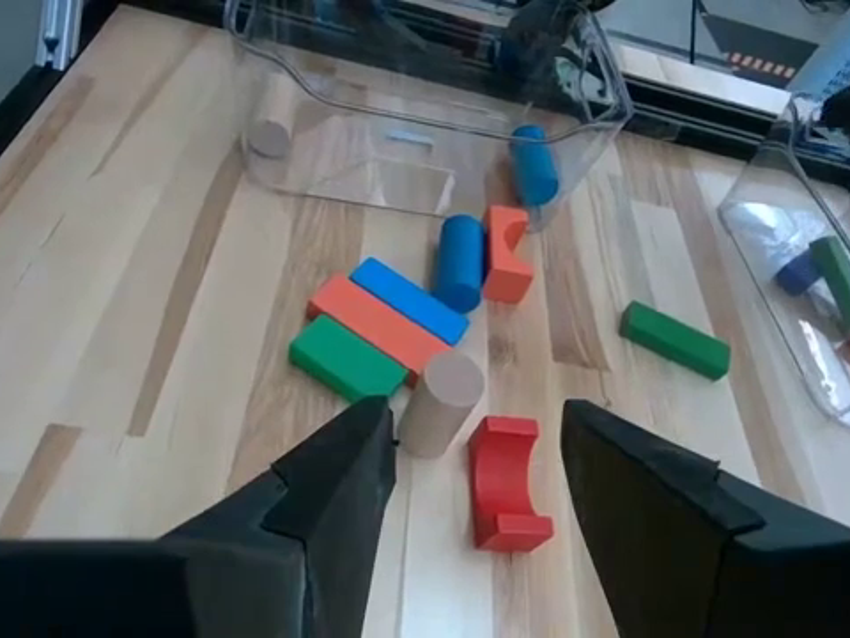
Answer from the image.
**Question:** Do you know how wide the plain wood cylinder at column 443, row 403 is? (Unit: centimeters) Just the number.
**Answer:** 2.8

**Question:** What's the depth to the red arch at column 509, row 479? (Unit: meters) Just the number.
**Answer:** 0.300

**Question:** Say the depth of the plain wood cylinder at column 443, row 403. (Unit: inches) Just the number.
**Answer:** 10.3

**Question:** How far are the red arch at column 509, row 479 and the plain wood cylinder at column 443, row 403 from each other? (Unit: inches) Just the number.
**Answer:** 2.7

